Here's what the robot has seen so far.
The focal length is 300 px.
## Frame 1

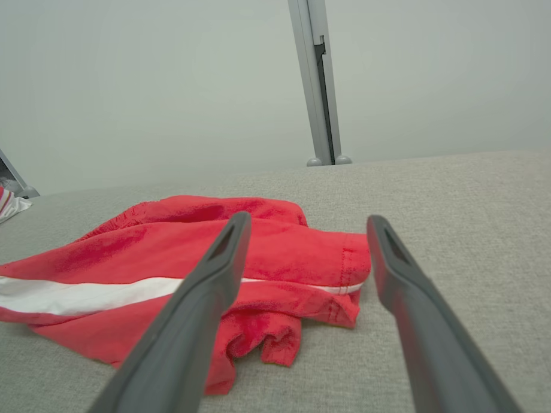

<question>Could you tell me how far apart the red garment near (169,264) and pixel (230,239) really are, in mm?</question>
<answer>Around 164 mm, point to point.</answer>
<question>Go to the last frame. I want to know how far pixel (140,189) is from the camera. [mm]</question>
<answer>Maybe 480 mm.</answer>
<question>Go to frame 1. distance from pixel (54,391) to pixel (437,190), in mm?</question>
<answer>About 358 mm, straight-line.</answer>
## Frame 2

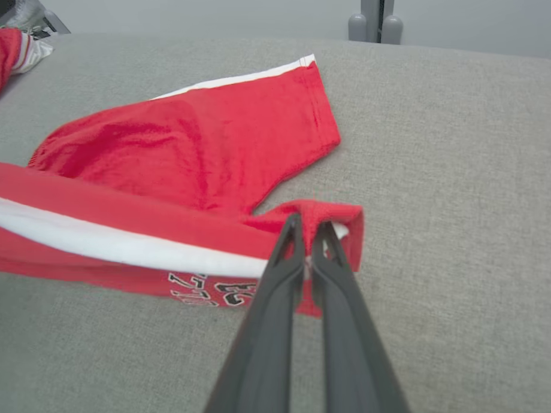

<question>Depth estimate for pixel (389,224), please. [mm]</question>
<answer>215 mm.</answer>
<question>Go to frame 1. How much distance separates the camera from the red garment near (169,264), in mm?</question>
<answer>The camera is 239 mm from the red garment near (169,264).</answer>
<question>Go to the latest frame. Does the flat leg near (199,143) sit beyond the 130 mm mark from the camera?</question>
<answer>yes</answer>
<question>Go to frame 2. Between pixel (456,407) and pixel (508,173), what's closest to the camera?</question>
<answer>Pixel (456,407) is the nearer one.</answer>
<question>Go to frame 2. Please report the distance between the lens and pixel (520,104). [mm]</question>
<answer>That's 243 mm.</answer>
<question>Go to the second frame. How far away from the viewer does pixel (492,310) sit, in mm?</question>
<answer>I'd say 174 mm.</answer>
